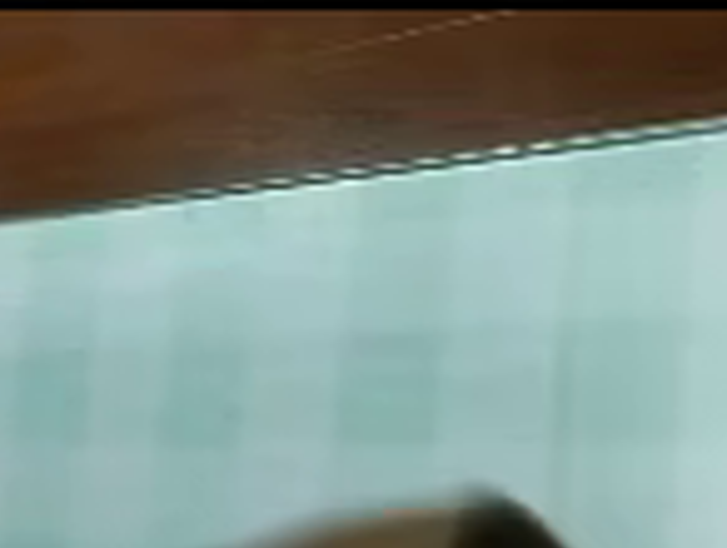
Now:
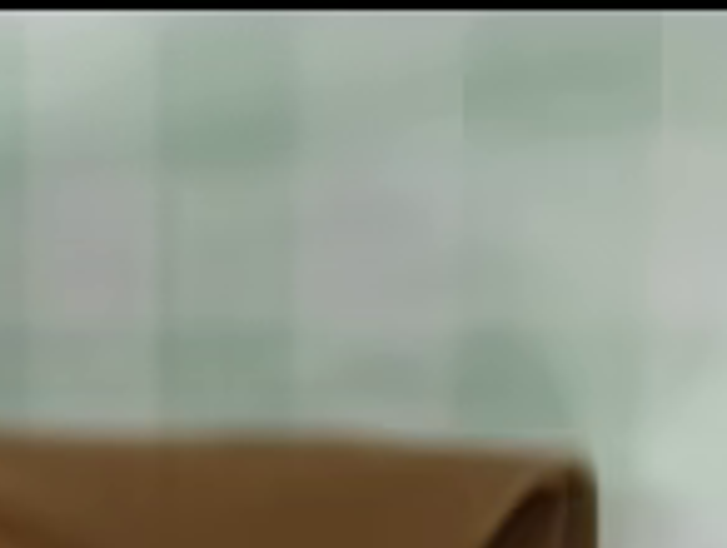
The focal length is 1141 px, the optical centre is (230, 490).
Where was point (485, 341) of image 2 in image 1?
out of view
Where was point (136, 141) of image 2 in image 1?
[529, 397]
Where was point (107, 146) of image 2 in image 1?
[502, 399]
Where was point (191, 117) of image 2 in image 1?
[579, 382]
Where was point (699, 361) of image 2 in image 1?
out of view
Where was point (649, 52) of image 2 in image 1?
out of view
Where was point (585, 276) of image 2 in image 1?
out of view
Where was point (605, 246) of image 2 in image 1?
out of view
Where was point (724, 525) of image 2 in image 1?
out of view
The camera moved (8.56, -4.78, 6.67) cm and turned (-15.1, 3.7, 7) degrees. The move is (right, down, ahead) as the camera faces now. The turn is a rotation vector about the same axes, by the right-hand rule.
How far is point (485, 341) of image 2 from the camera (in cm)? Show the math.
Match in image 1: out of view, so can't triangulate
Estimated depth: about 25.1 cm
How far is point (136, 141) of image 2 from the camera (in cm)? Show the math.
Match in image 1: (529, 397)
Lens distortion: small
With the camera's turn undone = (529, 397) rotated by (15.1, -3.7, -7) degrees = (434, 51)
Parallax in x = 434 - 136 = 298 px
Pixels from centre = 434 - 230 = 204 px
Depth = (focal length * move right - pixels from centre * move ahead) / parallax = (1141 * 8.56 - 204 * 6.67) / 298 = (9766.96 - 1360.68) / 298 = 8406.28 / 298 = 28.2 cm
